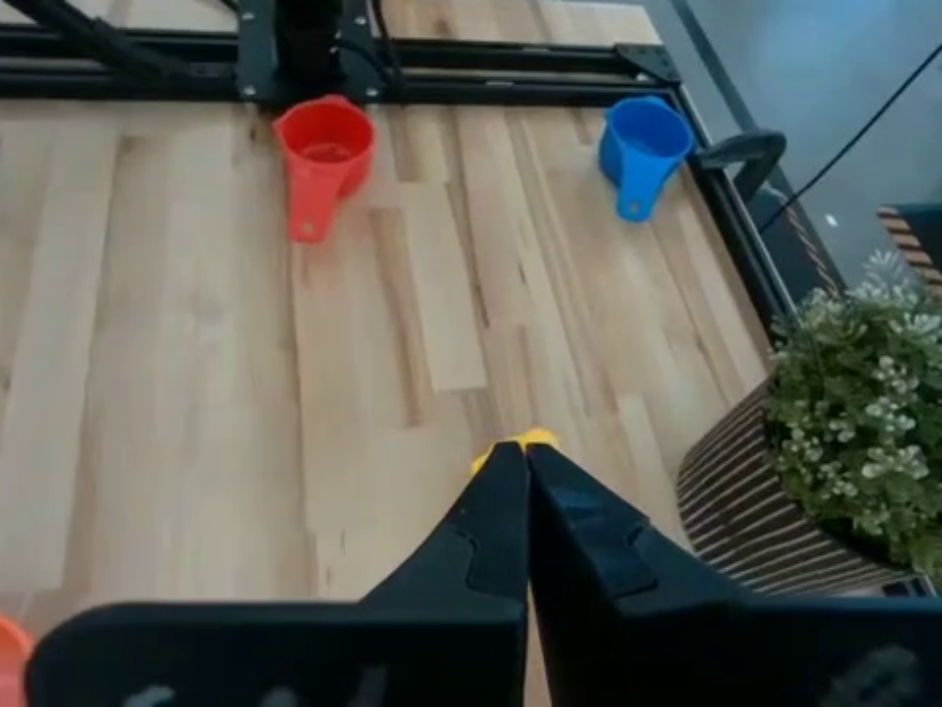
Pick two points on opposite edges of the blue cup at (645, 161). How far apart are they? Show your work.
True size ≈ 7.2 cm
Endpoints: (603, 134), (669, 176)
Size in pixels = √((669 − 603)² + (176 − 134)²) = 78 px
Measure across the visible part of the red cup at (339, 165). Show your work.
True size ≈ 6.7 cm
Endpoints: (286, 173), (370, 161)
Size in pixels = √((370 − 286)² + (173 − 161)²) = 85 px
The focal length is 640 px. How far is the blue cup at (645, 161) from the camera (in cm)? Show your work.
Distance from the camera = focal length × true size ÷ size in pixels = 640 × 7.2 ÷ 78 = 59.1 cm
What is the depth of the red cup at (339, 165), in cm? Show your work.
Distance from the camera = focal length × true size ÷ size in pixels = 640 × 6.7 ÷ 85 = 50.4 cm
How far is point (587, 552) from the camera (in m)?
0.067
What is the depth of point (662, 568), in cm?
6.3
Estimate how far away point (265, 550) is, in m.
0.390
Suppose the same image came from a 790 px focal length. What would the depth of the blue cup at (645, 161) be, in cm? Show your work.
Distance from the camera = focal length × true size ÷ size in pixels = 790 × 7.2 ÷ 78 = 72.9 cm
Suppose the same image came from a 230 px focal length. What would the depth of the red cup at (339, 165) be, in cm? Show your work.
Distance from the camera = focal length × true size ÷ size in pixels = 230 × 6.7 ÷ 85 = 18.1 cm
